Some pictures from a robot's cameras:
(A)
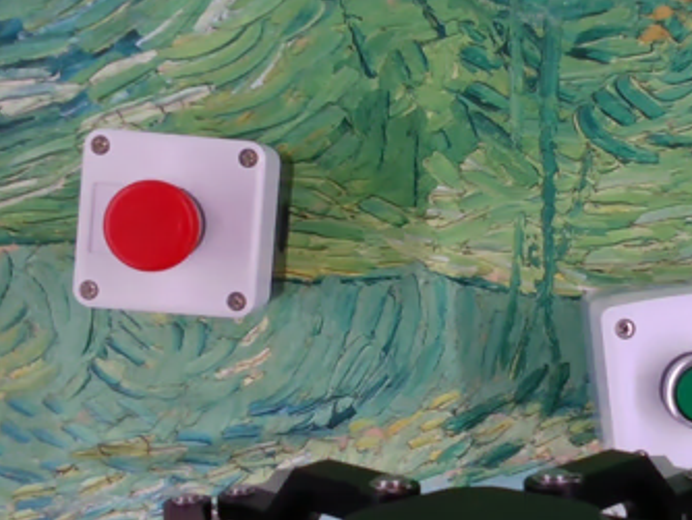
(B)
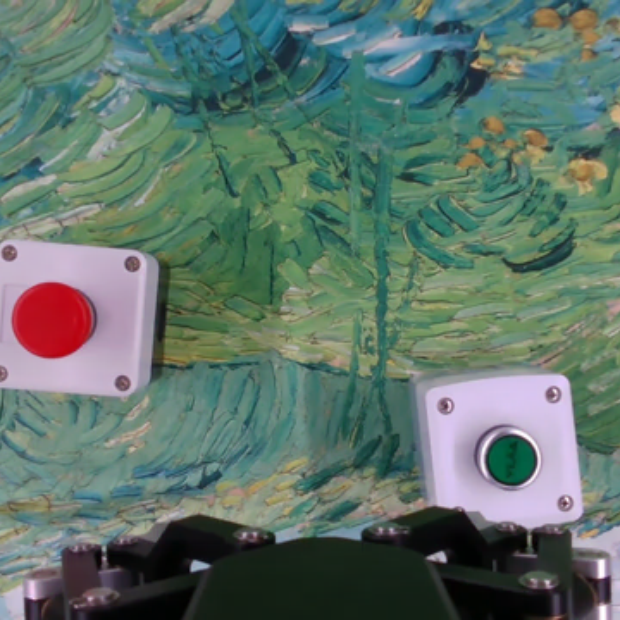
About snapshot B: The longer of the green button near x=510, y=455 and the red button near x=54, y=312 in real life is the red button.
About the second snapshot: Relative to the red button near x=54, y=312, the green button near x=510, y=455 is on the right in the image.
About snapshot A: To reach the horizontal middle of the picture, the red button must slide right.
